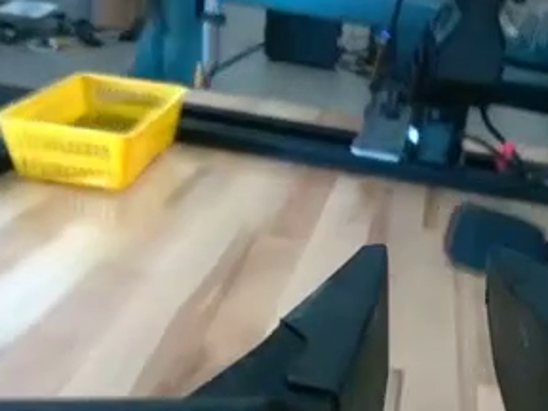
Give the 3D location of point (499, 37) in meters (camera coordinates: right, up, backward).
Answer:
(0.200, 0.150, -0.516)

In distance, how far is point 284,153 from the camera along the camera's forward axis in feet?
2.085

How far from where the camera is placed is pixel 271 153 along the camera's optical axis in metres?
0.640

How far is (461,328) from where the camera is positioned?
15.95 inches

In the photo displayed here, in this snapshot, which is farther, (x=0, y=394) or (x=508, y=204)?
(x=508, y=204)

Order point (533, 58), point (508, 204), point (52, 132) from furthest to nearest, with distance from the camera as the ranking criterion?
point (533, 58) > point (508, 204) > point (52, 132)

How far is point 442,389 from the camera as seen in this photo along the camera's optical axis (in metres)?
0.354

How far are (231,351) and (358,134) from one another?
0.348 metres

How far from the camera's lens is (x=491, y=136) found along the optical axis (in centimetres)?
62.6

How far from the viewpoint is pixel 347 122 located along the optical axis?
0.704 metres

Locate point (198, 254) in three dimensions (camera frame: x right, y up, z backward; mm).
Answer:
(-53, -35, -475)

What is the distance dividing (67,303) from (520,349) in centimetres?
37.0

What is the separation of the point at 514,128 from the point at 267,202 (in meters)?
0.398

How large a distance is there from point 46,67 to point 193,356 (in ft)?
11.497

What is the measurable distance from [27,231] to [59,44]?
376.6 centimetres

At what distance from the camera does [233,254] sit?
1.564 feet

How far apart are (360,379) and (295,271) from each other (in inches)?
15.44

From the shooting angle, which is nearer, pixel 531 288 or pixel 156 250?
pixel 531 288

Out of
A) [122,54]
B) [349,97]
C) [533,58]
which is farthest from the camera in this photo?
[122,54]

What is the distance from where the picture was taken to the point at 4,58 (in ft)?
12.031

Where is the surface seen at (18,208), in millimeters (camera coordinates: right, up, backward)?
(-194, -1, -518)

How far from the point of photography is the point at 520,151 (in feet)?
2.138

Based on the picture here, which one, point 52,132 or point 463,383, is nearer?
point 463,383
